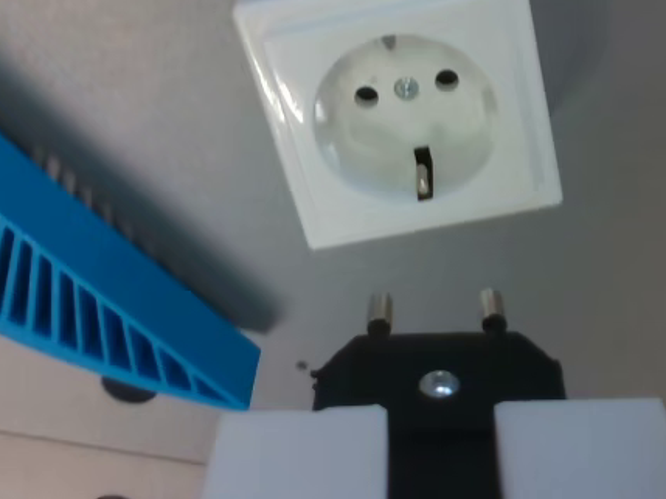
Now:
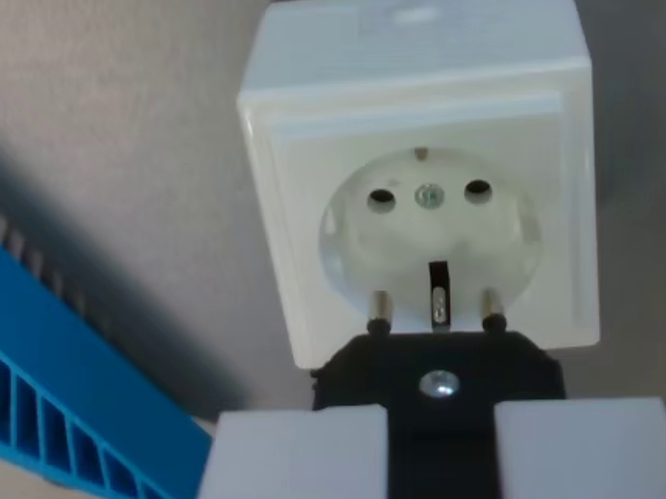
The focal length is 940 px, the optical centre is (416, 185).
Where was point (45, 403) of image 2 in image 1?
[104, 309]
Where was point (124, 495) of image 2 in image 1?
[179, 387]
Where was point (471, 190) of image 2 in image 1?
[441, 80]
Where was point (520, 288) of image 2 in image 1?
[487, 155]
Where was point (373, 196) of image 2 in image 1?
[359, 94]
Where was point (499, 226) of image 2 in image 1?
[468, 111]
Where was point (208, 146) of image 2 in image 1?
[222, 78]
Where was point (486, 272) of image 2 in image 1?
[461, 151]
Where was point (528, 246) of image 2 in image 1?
[491, 119]
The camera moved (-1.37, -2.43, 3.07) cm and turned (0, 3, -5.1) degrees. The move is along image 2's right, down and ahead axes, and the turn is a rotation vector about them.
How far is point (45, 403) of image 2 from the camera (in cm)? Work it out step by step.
Match in image 1: (104, 309)
Lens distortion: small
Corrected for the turn = (104, 309) rotated by (0, -3, 5.1) degrees = (38, 280)
Disparity in y = 280 - 403 = -123 px
Pixels from centre = 280 - 185 = 95 px
Depth = (focal length * move down - pixels from centre * move ahead) / disparity = (940 * (-2.43) - 95 * 3.07) / (-123) = (-2284.2 - 291.65) / (-123) = -2575.85 / (-123) = 20.9 cm
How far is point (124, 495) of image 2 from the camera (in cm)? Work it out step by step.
Match in image 1: (179, 387)
Lens distortion: small
Corrected for the turn = (179, 387) rotated by (0, -3, 5.1) degrees = (109, 366)
Disparity in y = 366 - 495 = -129 px
Pixels from centre = 366 - 185 = 181 px
Depth = (focal length * move down - pixels from centre * move ahead) / disparity = (940 * (-2.43) - 181 * 3.07) / (-129) = (-2284.2 - 555.67) / (-129) = -2839.87 / (-129) = 22.0 cm
